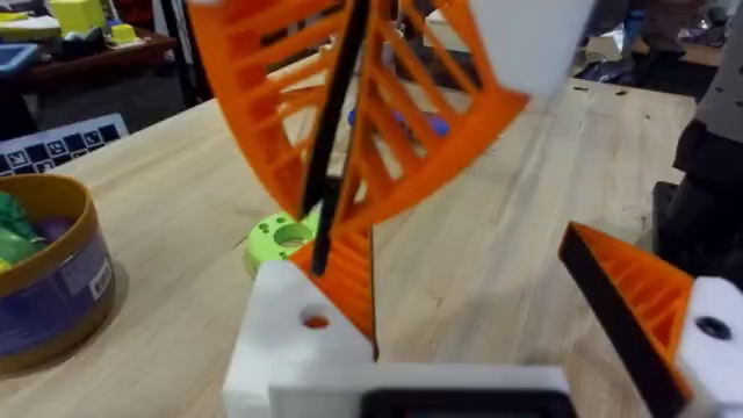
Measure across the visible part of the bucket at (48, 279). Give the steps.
True size ~ 14.8 cm
Edges: (58, 175), (58, 355)
Size in the image = 355 - 175 = 180 px
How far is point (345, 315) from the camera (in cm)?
11.2
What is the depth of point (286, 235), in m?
0.435
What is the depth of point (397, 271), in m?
0.410
